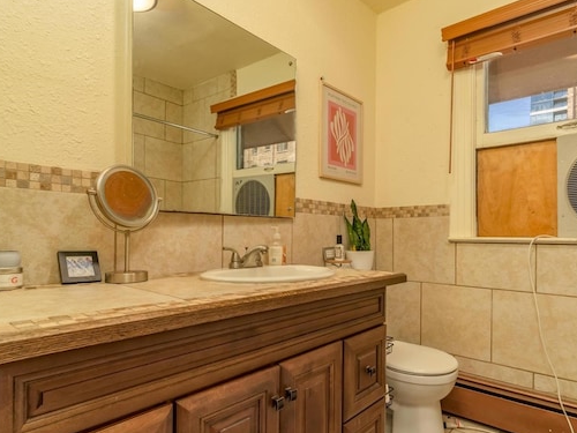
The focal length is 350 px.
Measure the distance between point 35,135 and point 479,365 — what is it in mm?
2163

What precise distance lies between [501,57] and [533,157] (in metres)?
0.59

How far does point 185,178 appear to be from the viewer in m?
1.33

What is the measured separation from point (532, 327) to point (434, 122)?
48.7 inches

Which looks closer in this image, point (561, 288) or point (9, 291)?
point (9, 291)

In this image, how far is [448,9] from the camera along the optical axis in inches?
78.2

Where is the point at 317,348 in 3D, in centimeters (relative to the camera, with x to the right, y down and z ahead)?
(9, 39, 102)

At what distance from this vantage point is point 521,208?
1742 millimetres

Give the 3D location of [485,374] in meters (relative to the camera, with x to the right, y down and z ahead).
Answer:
(1.06, 0.85, 1.77)

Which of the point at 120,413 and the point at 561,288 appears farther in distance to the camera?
the point at 561,288

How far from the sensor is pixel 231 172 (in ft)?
4.87

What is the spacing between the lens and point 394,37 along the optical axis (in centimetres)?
224

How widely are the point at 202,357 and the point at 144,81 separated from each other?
0.94m

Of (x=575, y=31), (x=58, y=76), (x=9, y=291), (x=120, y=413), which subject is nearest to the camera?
(x=120, y=413)

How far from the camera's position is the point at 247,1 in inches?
61.1

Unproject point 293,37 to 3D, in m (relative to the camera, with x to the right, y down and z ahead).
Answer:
(0.03, -0.90, 1.76)

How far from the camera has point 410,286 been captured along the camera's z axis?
2.08 m

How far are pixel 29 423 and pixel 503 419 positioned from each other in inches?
77.7

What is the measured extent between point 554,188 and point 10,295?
7.05 feet

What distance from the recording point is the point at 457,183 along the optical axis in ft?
6.32

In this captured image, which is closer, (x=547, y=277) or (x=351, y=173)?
(x=547, y=277)

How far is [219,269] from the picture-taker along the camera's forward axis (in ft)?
4.53

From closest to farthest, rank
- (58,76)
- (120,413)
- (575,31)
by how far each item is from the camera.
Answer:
(120,413)
(58,76)
(575,31)
